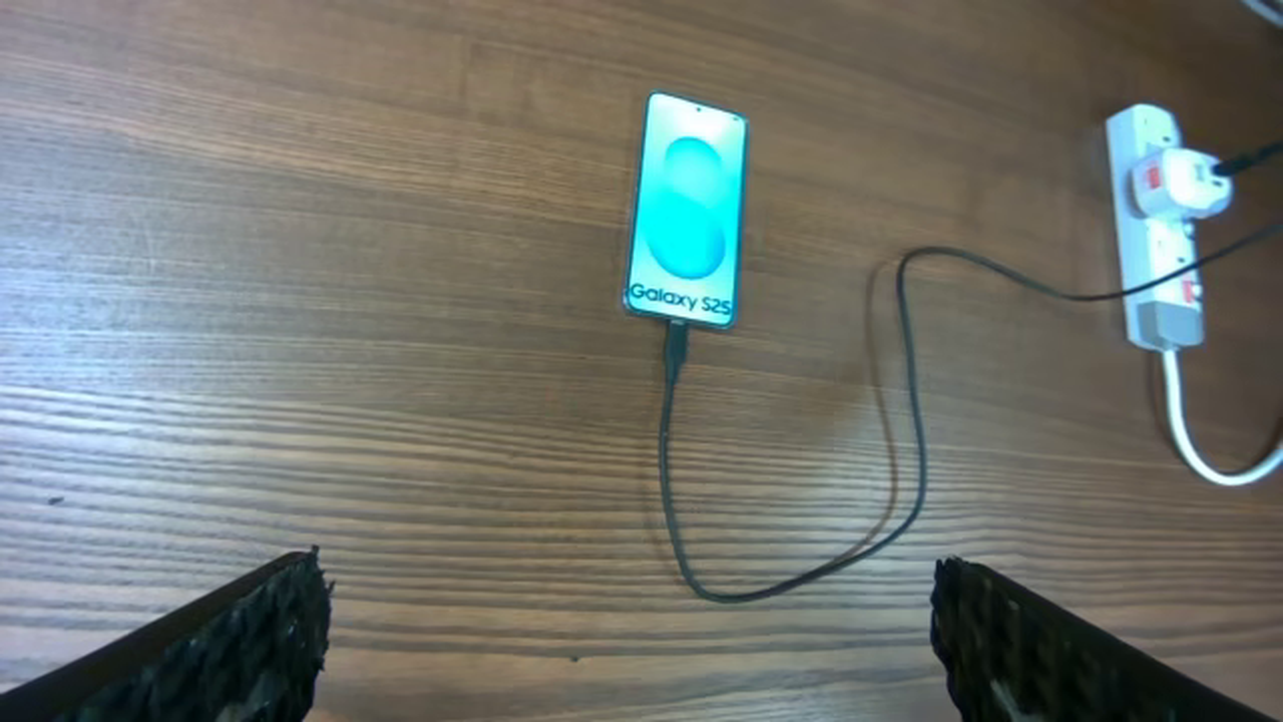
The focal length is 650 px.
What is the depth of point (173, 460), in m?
0.299
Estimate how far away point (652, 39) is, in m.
0.424
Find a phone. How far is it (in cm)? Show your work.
Location: (688, 213)
Edges: (636, 203), (740, 216)
Span in the image = √((740 − 636)² + (216 − 203)²) = 105 px
Actual span ≈ 6.7 cm
Depth = focal length × actual span / span in the image = 650 × 6.7 / 105 = 41.5 cm
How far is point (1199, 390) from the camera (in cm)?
53.8
